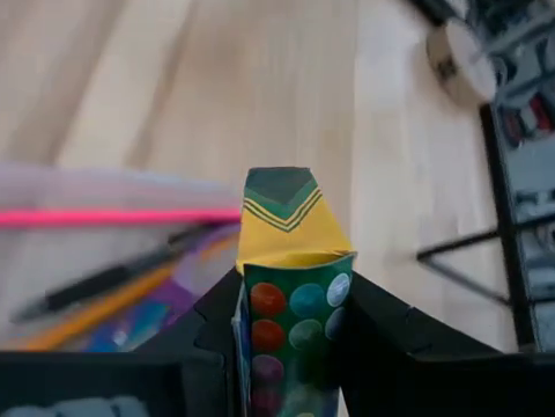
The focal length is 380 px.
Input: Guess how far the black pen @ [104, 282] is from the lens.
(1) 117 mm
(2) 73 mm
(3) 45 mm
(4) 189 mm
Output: (4)
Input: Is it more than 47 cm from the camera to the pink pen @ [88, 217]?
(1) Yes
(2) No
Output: (2)
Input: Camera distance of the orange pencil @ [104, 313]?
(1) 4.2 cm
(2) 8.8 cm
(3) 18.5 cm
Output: (3)
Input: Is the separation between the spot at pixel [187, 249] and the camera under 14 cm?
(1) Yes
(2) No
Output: (2)
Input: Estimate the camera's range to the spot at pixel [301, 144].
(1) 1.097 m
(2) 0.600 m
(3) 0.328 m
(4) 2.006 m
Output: (3)
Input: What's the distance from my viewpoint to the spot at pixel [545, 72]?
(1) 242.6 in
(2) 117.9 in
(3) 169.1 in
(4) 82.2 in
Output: (2)
